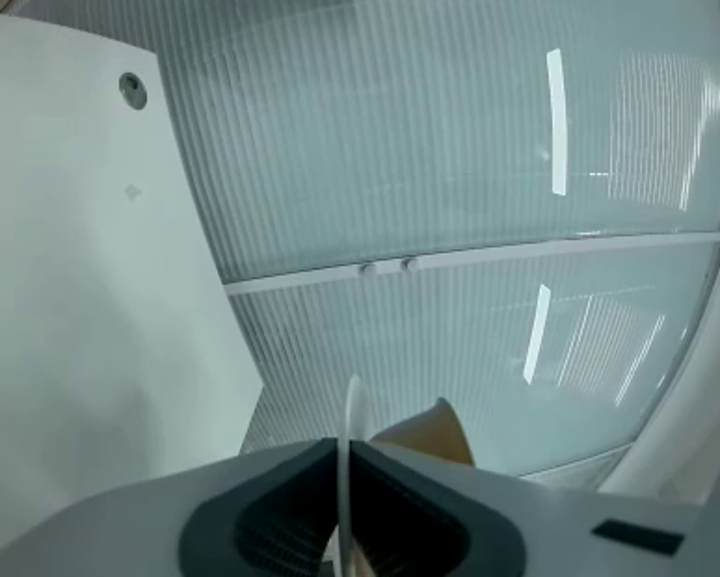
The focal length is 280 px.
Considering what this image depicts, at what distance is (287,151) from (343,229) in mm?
204

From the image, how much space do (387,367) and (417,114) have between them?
2.056 feet

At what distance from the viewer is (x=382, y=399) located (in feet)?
2.696

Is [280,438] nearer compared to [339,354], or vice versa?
[339,354]

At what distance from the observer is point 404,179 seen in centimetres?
57.5

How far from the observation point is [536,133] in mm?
524

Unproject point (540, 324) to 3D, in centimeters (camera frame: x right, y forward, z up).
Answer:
(51.2, 72.3, -9.6)

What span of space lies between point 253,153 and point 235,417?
1.895 feet

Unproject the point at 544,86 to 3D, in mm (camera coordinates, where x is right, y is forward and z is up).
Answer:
(393, 479, 434)

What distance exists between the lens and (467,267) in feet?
2.150

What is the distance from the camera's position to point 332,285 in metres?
0.670

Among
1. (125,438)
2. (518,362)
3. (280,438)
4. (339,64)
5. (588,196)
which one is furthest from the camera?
(280,438)

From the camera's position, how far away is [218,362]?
528 millimetres

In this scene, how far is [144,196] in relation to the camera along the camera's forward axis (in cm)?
37.4

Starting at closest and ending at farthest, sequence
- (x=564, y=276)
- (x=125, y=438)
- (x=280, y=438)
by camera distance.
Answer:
(x=125, y=438) → (x=564, y=276) → (x=280, y=438)

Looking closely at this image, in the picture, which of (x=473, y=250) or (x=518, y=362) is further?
(x=518, y=362)

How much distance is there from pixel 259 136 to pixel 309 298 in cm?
38.5

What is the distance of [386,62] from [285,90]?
0.203 m

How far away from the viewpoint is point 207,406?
1.519 ft

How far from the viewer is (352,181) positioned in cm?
57.6

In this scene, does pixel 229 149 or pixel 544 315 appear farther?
pixel 544 315

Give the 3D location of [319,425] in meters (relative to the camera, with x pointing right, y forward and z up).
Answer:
(-0.135, 0.874, -0.462)

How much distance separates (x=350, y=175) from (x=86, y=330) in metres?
0.528
